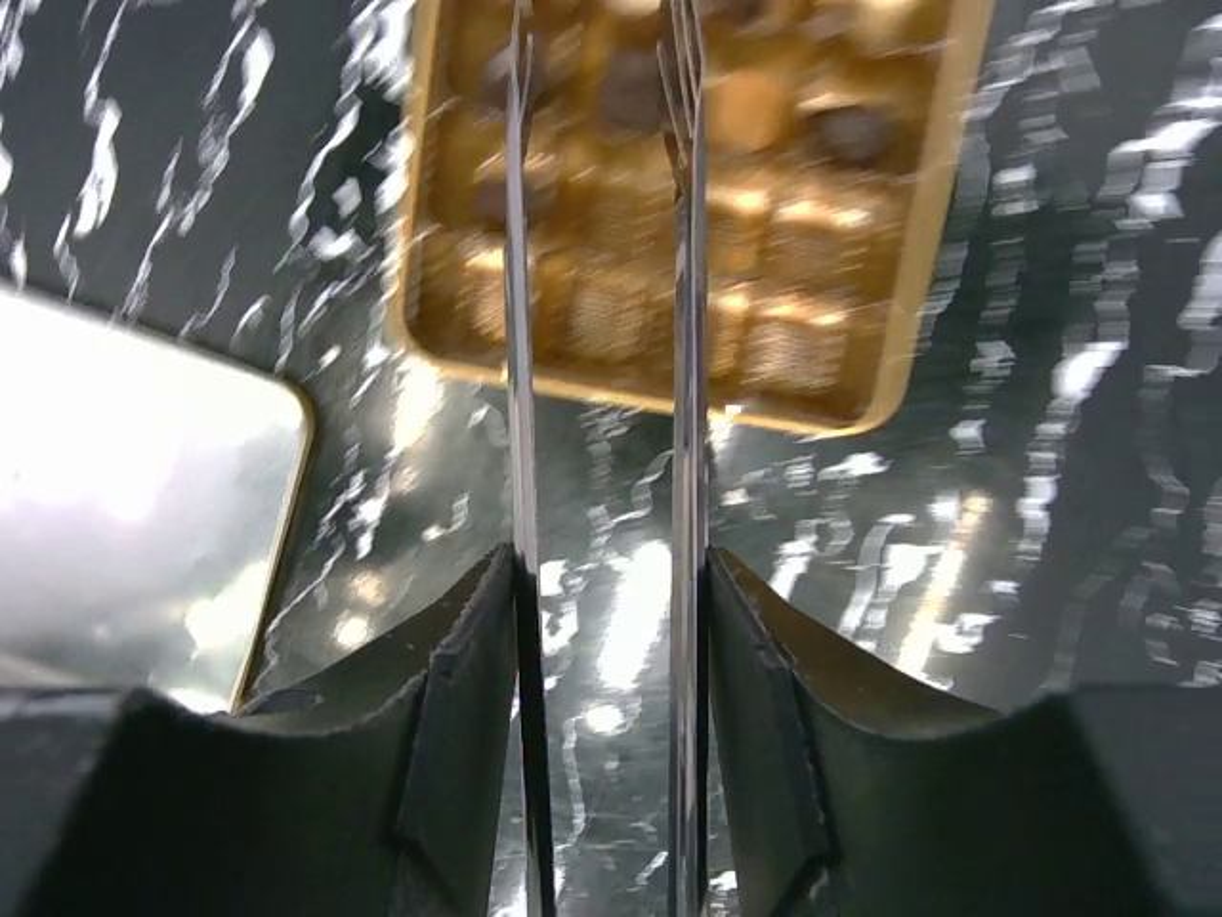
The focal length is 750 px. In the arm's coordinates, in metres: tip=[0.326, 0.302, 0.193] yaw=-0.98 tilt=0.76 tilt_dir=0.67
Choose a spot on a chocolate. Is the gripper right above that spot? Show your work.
Chocolate: at (631, 90)
Going straight down, the gripper lands at: (646, 463)
Gap right in the image: about -0.004 m
Gap up in the image: about 0.143 m
Image right, in the arm's axes = (cos(yaw), sin(yaw)) = (cos(-0.98), sin(-0.98)) = (0.557, -0.830)
Image up, in the arm's axes = (-sin(yaw), cos(yaw)) = (0.830, 0.557)
Move = gap right * image right + gap up * image up = -0.004 * (0.557, -0.830) + 0.143 * (0.830, 0.557) = (0.116, 0.083) m
Goal = tip + move = (0.326, 0.302) + (0.116, 0.083) = (0.442, 0.385) m
Length of the move = sqrt(0.116^2 + 0.083^2) = 0.143 m
Lined up (within 0.02 m)? 0.143 >= 0.02, so no
